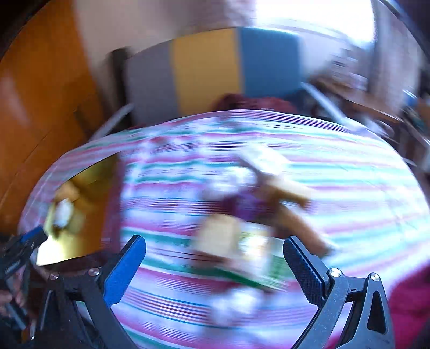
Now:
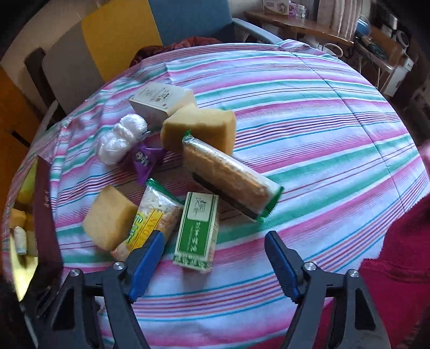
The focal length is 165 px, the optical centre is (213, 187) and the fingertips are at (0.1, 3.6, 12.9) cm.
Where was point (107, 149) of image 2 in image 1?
[220, 189]
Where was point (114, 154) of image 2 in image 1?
[224, 194]
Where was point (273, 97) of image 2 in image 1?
[336, 179]
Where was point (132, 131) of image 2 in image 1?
[243, 182]
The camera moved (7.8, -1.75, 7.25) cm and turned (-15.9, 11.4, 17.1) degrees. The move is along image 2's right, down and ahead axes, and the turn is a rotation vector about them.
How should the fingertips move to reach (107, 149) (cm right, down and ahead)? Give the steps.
Match in image 1: (220, 189)
Lens distortion: too large to triangulate
Depth by eye ≈ 16.1 cm
Right of the camera ≈ -12.5 cm
Down from the camera ≈ -4.4 cm
Offset = (right, down, depth) - fingertips = (-12.5, -4.4, 16.1) - (0.1, 3.6, 12.9) = (-12.6, -8.0, 3.2) cm
Between the fingers? no
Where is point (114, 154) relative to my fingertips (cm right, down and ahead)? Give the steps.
Match in image 1: (224, 194)
Lens distortion: too large to triangulate
Depth by eye ≈ 16.6 cm
Right of the camera ≈ -11.6 cm
Down from the camera ≈ -3.9 cm
Offset = (right, down, depth) - fingertips = (-11.6, -3.9, 16.6) - (0.1, 3.6, 12.9) = (-11.7, -7.5, 3.7) cm
Between the fingers? no
